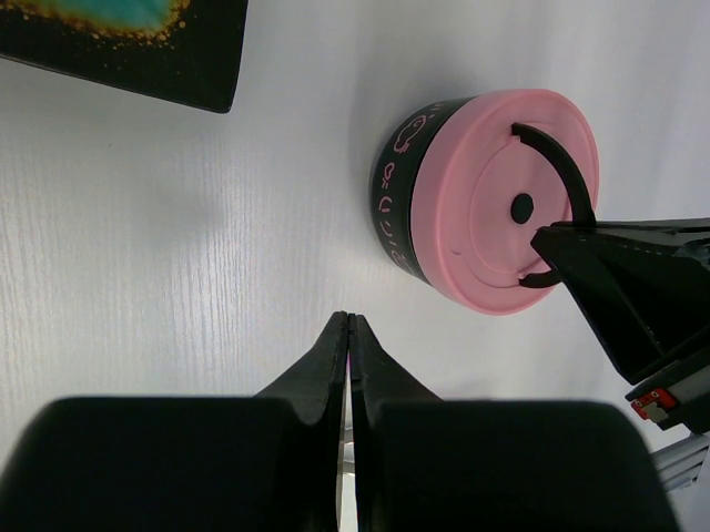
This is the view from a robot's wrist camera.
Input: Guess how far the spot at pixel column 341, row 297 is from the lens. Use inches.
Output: 11.0 in
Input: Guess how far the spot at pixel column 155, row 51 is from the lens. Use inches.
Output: 7.1 in
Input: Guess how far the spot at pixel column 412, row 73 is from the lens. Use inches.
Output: 10.3 in
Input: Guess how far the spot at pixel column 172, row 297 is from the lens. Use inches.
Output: 9.1 in
